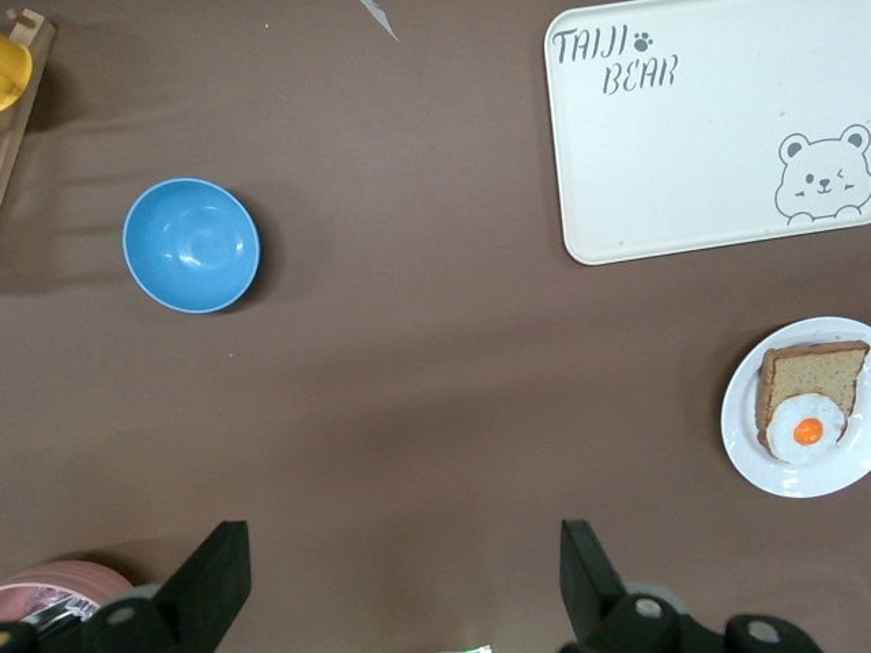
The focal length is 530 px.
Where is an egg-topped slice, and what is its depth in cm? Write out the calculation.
Position in the image: (806, 427)
Opposite edges: (776, 455), (830, 400)
Apparent size = √((830 - 776)² + (455 - 400)²) = 77 px
Real size ≈ 8.7 cm
Distance = focal length × real size / apparent size = 530 × 8.7 / 77 = 59.9 cm
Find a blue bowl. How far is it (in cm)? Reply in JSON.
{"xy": [192, 244], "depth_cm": 56.6}
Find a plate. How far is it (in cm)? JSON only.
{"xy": [845, 463], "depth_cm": 63.9}
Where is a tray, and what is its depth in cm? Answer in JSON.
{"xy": [712, 119], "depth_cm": 57.1}
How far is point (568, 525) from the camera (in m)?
0.146
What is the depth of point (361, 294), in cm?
59.5
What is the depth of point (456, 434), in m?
0.631
